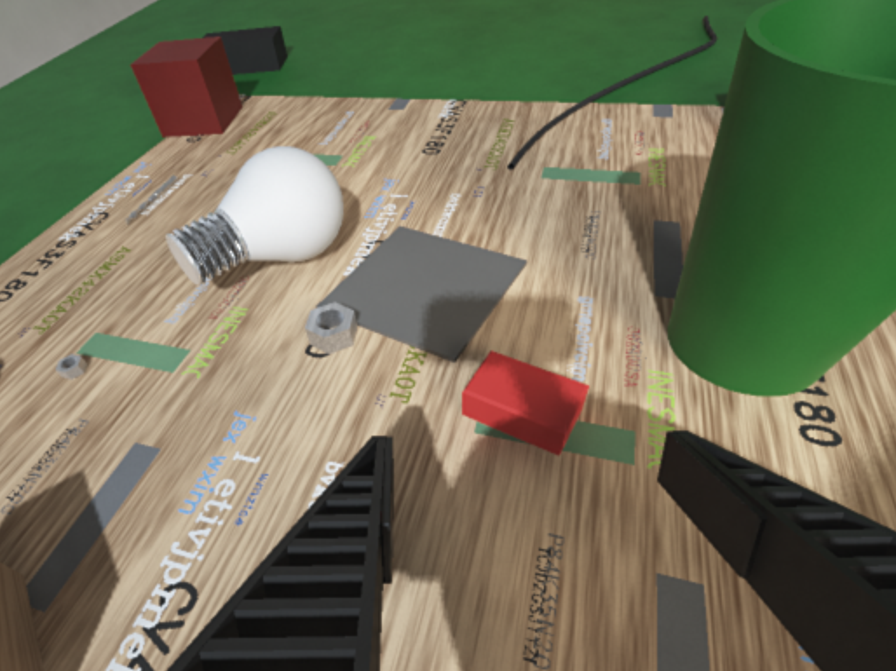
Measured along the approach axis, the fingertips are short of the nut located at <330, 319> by 3.8 in.
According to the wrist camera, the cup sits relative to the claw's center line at 2.7 in up.
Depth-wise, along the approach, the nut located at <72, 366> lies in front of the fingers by 3.4 in.
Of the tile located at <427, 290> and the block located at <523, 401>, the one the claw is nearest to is the block.
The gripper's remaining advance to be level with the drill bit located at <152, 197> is 8.6 in.
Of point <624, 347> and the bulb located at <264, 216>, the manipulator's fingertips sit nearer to point <624, 347>.
